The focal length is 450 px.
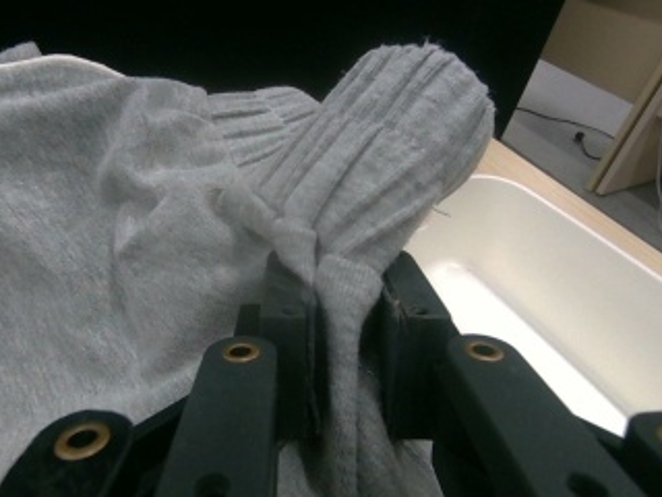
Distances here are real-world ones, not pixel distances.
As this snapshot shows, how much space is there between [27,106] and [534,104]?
2413 millimetres

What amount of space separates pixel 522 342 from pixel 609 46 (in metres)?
1.551

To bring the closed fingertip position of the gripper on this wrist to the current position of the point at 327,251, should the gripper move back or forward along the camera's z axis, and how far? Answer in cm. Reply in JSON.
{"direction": "back", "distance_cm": 2.4}

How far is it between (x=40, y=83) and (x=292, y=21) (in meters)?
0.844

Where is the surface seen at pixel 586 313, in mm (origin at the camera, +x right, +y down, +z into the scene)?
(190, 49, 351)

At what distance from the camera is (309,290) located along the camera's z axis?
0.085 m

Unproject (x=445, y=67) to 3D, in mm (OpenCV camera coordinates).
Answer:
(24, -38, 97)

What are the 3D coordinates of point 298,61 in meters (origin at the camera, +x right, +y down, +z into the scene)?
(-0.068, -0.393, 0.940)

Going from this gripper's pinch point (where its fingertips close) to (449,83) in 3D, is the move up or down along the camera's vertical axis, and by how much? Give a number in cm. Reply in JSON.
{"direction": "up", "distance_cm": 4.1}

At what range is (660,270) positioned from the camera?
0.461 metres

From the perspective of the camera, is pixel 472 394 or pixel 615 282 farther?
pixel 615 282

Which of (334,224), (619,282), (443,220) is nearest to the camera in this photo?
(334,224)

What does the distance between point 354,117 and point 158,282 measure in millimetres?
64

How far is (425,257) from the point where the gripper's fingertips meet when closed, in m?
0.327

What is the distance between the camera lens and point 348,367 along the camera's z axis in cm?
8.0

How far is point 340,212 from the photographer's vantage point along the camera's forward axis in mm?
89

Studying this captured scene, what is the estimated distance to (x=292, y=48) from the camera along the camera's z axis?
91.1cm

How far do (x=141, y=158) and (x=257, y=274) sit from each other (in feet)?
0.199

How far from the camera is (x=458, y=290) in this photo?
0.407 metres

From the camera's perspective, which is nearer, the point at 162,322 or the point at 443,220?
the point at 162,322

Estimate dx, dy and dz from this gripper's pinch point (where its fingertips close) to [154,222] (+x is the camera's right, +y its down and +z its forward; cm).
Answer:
(-4.8, -1.4, 0.7)

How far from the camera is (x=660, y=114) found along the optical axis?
4.904ft

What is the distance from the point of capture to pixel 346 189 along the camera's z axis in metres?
0.092

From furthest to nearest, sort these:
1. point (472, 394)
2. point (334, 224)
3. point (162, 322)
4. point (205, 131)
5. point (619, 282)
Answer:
point (619, 282)
point (205, 131)
point (162, 322)
point (334, 224)
point (472, 394)

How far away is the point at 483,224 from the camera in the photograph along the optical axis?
40.9cm
